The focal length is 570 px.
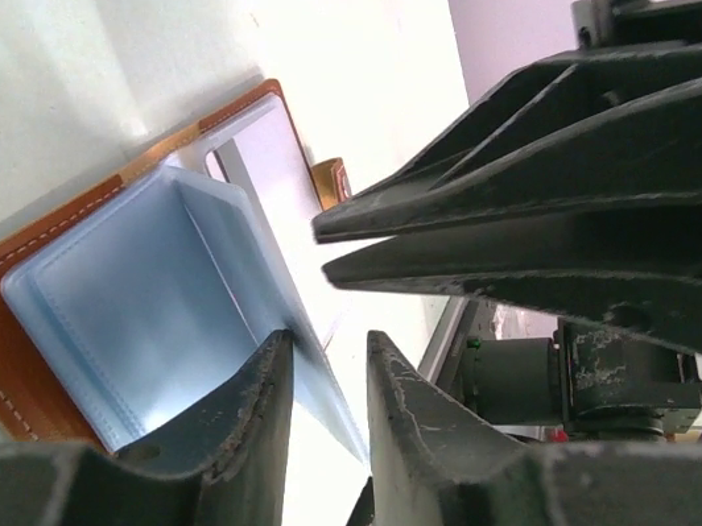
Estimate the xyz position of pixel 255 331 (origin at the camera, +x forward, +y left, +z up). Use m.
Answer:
(0.169, 0.029, -0.021)

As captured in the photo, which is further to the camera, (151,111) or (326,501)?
(326,501)

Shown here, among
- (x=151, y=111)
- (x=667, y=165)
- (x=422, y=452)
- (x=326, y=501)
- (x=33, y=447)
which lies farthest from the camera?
(x=326, y=501)

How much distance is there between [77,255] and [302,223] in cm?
11.1

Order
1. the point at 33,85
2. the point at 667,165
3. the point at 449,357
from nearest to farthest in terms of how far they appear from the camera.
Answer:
the point at 667,165 → the point at 33,85 → the point at 449,357

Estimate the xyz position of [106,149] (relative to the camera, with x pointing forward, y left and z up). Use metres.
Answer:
(0.148, 0.065, 0.030)

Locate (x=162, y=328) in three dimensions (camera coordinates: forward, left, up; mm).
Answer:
(145, 49, -17)

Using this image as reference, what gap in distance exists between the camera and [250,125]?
0.202m

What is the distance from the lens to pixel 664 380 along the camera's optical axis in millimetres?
335

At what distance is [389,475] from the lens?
82 millimetres

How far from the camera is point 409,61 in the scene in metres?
0.408

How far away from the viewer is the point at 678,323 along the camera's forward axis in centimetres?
11.7

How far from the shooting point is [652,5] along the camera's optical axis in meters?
0.143

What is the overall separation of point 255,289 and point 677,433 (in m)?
0.318

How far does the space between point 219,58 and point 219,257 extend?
0.268 feet

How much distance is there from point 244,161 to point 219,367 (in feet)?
0.234

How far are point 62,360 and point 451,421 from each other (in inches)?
3.32

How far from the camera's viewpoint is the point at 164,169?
157 millimetres

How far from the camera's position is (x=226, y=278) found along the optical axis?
0.542 feet

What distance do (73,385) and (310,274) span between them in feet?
0.417

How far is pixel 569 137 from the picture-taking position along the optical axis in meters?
0.114

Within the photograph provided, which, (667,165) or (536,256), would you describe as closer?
(667,165)

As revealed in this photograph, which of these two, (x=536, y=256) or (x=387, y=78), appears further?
(x=387, y=78)
